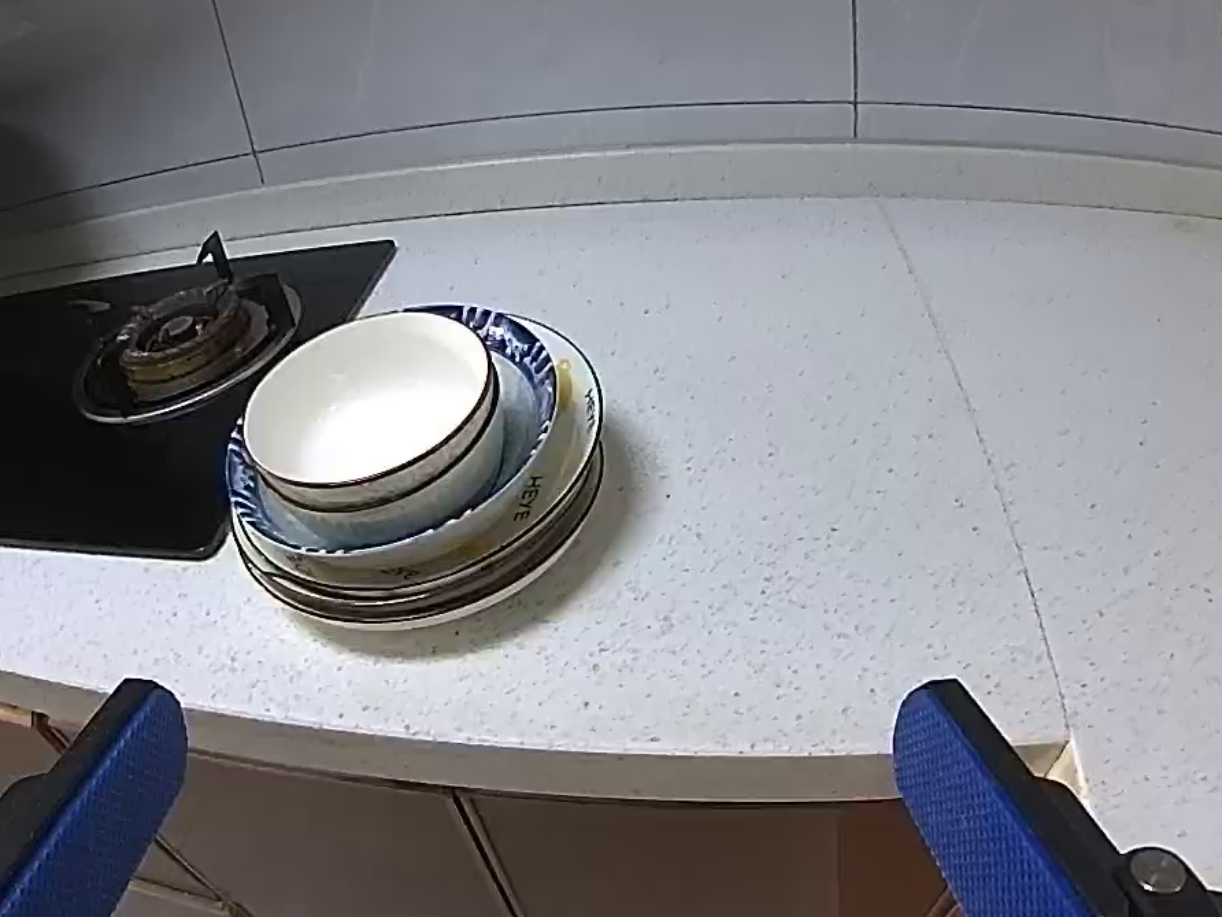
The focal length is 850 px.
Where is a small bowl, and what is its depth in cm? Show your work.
Position in the image: (376, 405)
Edge pixels: (253, 463), (490, 360)
Size in pixels = sqrt((490 - 253)^2 + (463 - 360)^2) = 258 px
Real size: about 10.9 cm
Distance from the camera = focal length * real size / size in pixels = 850 * 10.9 / 258 = 35.9 cm
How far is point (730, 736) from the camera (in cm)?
32.8
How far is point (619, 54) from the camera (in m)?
0.685
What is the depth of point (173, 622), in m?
0.423
